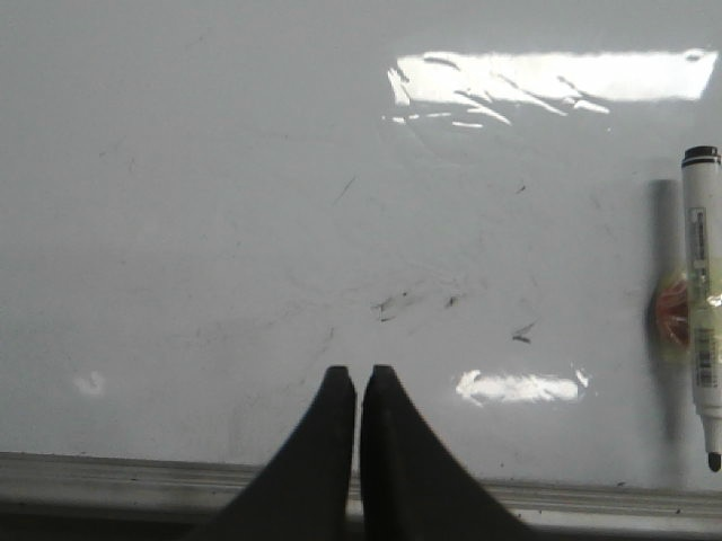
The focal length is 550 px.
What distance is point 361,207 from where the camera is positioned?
0.255 meters

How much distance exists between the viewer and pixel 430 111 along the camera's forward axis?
0.265 meters

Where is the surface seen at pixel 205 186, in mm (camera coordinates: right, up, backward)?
(-71, 28, -254)

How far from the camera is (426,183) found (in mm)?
258

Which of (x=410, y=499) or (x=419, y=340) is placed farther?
(x=419, y=340)

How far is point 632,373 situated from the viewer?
245 millimetres

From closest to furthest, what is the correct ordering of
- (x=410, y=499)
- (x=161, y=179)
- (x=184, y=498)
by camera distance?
(x=410, y=499) < (x=184, y=498) < (x=161, y=179)

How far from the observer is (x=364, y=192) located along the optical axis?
0.840 feet

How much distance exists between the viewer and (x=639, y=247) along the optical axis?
0.839 feet

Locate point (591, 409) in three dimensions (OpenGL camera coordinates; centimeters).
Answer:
(9.9, -7.0, -24.2)

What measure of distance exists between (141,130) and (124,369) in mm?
107

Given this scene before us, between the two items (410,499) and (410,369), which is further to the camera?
(410,369)

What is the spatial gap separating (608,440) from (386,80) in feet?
0.622

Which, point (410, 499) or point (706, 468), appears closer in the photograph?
point (410, 499)

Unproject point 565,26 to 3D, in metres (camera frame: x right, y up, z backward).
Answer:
(0.101, 0.110, -0.277)

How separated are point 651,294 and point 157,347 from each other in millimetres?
220

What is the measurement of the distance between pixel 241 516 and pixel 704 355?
0.231 m

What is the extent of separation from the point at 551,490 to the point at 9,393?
23.1cm

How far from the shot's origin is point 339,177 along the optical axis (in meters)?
0.257

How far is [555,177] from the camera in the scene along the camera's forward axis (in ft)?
0.854

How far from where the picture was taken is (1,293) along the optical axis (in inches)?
9.55

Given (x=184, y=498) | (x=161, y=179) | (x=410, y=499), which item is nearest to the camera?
(x=410, y=499)

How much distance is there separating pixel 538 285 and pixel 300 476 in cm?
19.7
